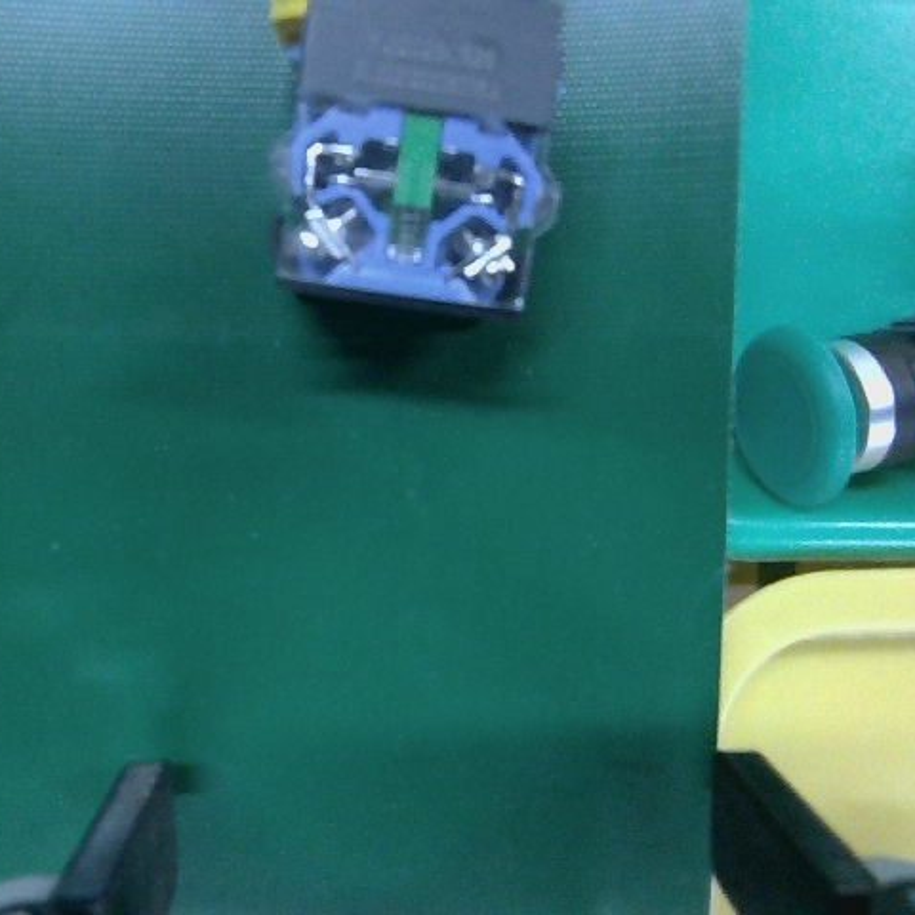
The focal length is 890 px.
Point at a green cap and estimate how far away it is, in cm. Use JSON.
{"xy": [797, 418], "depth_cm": 18.4}
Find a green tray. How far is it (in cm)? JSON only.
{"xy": [860, 94], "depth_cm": 20.6}
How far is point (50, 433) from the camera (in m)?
0.136
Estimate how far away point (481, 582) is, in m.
0.144
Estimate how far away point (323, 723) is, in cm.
14.5
